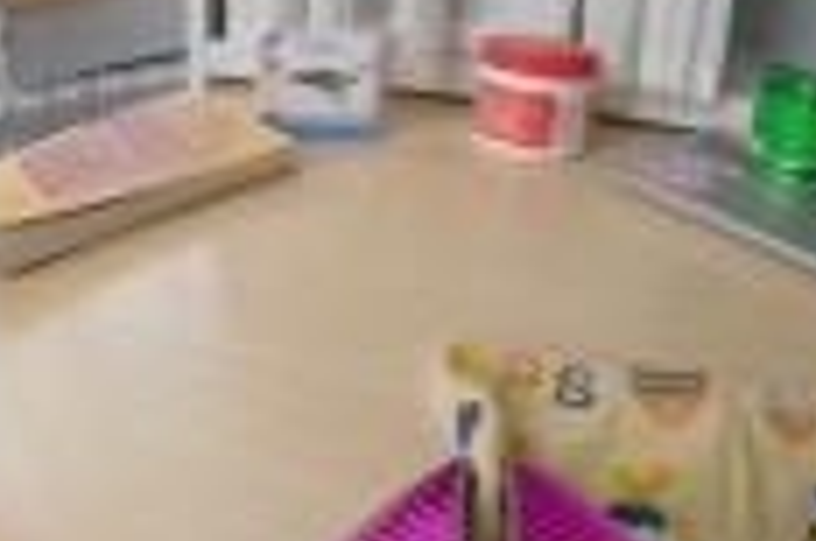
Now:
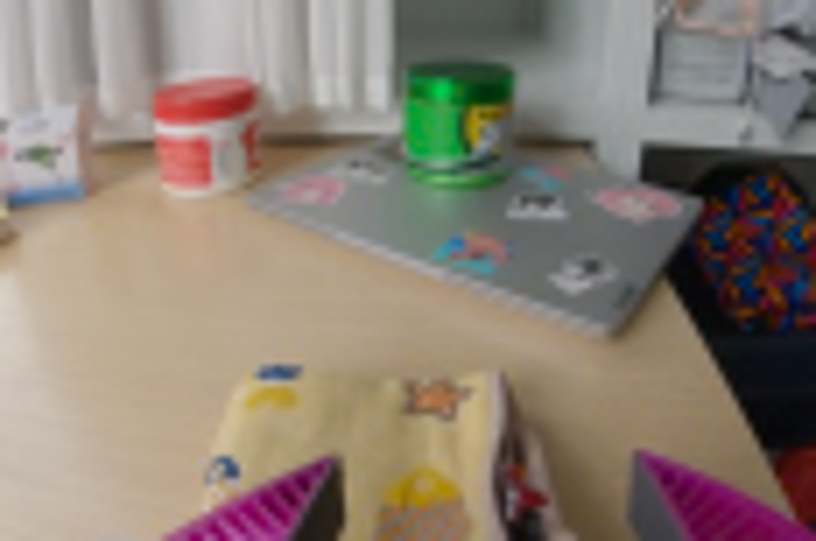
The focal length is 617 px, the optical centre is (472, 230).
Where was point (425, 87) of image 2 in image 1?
[790, 88]
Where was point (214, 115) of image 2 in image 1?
[561, 75]
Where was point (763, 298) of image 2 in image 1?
out of view
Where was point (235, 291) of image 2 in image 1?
[649, 271]
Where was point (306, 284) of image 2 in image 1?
[719, 272]
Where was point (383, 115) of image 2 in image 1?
[705, 109]
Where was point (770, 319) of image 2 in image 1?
out of view
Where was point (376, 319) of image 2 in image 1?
[807, 316]
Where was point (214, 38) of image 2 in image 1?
out of view
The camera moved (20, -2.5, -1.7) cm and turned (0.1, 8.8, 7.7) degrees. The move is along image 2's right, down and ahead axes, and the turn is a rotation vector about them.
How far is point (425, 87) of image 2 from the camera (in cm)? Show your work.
Same point in image 1: (790, 88)
Lens distortion: too large to triangulate
Depth by eye ~ 47.5 cm
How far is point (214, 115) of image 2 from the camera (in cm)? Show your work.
Same point in image 1: (561, 75)
Lens distortion: too large to triangulate
Depth by eye ~ 47.7 cm
